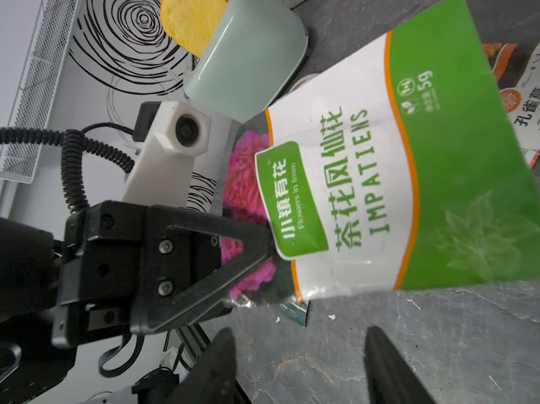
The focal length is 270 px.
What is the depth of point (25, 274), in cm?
16.7
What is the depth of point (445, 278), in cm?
10.1
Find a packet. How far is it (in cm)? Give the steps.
Position in the image: (400, 194)
Edge pixels: (270, 223), (513, 130)
Apparent size = sqrt((513 - 270)^2 + (223 - 130)^2) = 260 px
Physical size: about 10.8 cm
Distance from the camera = focal length * physical size / apparent size = 270 * 10.8 / 260 = 11.2 cm
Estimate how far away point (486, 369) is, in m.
0.232
